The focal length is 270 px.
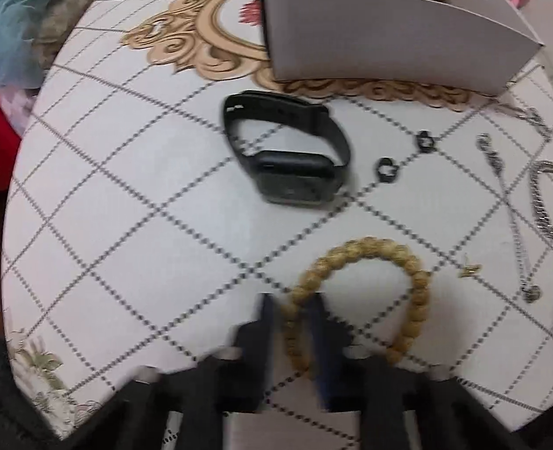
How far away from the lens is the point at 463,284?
0.122 m

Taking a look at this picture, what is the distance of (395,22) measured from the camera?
0.099 metres

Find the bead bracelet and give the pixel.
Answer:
(376, 284)

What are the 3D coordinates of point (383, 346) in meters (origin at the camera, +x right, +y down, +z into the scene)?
(0.054, 0.062, 0.120)

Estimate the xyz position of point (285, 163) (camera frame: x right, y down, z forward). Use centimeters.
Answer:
(0.4, -2.5, 10.8)

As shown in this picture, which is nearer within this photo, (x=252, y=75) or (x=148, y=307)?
(x=148, y=307)

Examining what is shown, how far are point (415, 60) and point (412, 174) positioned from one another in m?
0.074

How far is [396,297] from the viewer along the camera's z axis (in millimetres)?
124

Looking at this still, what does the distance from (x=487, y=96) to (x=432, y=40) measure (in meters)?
0.084

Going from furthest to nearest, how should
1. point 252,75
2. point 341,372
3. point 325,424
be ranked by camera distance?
point 252,75 → point 325,424 → point 341,372

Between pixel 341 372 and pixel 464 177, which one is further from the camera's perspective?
pixel 464 177

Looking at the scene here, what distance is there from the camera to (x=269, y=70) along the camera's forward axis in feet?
0.507

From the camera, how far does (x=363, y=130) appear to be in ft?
0.467

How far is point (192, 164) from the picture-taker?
0.475ft

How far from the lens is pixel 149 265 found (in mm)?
135

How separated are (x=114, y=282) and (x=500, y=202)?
243 millimetres

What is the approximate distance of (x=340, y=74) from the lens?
5.77 inches

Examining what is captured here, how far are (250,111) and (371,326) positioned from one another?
132 millimetres
